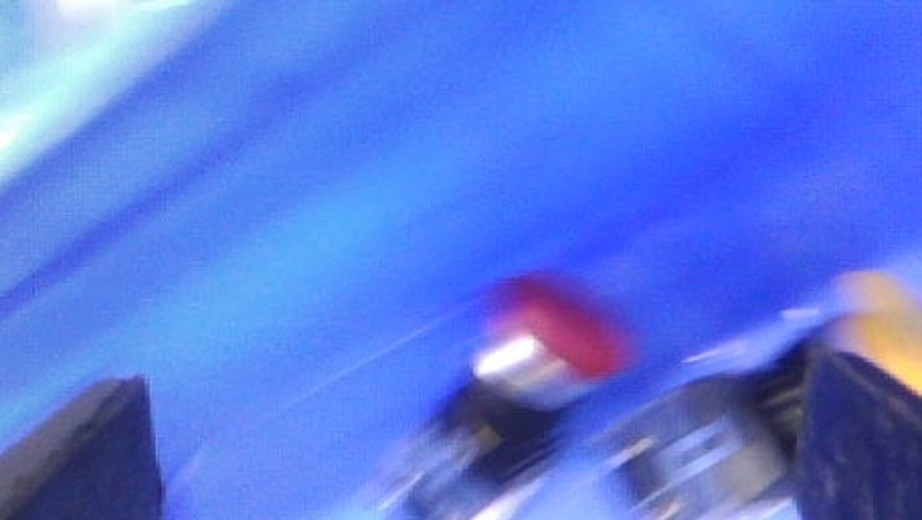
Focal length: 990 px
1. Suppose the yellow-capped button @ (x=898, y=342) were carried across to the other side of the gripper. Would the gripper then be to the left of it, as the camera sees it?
no
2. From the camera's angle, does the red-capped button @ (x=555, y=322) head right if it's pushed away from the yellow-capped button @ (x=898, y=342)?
no
